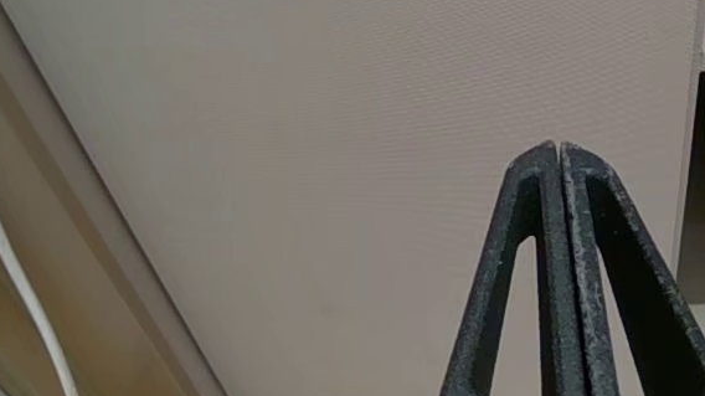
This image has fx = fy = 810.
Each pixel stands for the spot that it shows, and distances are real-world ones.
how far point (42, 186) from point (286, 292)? Around 7.9 inches.
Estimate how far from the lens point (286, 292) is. Approximately 25.8 inches.
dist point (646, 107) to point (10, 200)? 15.9 inches or so.
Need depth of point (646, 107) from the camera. 19.3 inches.
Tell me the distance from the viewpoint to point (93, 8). About 19.1 inches from the camera.
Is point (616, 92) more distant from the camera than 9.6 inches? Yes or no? yes
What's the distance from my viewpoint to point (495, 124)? Around 20.2 inches.
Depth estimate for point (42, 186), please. It's roughly 21.1 inches from the lens.
